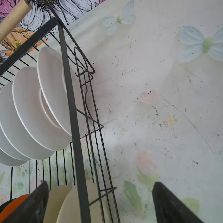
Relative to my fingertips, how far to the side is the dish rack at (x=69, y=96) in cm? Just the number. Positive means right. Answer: -4.0
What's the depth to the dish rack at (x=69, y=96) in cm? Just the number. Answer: 16.9
